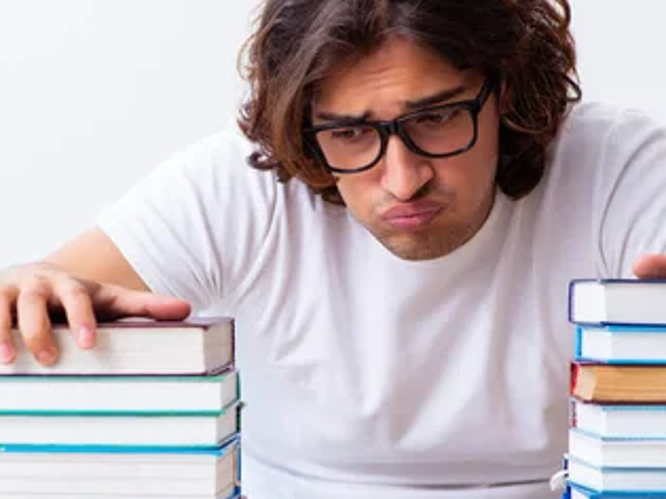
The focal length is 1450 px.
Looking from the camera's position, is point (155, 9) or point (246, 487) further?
point (155, 9)

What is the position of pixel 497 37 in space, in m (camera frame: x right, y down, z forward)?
(0.17, -0.22, 1.53)

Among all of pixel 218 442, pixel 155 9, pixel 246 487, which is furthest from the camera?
pixel 155 9

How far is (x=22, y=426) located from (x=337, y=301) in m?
0.58

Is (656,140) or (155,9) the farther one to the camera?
(155,9)

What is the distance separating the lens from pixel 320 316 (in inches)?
62.2

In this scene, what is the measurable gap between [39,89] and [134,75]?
10.9 inches

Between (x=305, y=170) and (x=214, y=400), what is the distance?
531 mm

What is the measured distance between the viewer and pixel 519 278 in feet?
5.24

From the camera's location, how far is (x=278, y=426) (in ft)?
5.30

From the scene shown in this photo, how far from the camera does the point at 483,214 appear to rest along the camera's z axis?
1.58 metres

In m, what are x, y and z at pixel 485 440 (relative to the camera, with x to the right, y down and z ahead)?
(0.16, 0.21, 1.57)

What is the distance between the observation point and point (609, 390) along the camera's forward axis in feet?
3.46

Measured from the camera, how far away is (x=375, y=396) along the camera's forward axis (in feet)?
5.13

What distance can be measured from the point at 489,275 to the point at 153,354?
0.63m

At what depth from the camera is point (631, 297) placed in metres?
1.05

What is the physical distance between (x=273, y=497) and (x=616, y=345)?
2.33ft

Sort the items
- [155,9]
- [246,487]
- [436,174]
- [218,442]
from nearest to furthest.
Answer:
1. [218,442]
2. [436,174]
3. [246,487]
4. [155,9]

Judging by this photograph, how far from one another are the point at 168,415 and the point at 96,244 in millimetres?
576

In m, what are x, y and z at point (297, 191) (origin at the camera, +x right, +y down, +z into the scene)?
(-0.04, -0.06, 1.61)

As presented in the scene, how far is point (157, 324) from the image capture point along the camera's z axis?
3.44 ft

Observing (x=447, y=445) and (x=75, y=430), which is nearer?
(x=75, y=430)

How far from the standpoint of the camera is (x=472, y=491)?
1573 mm
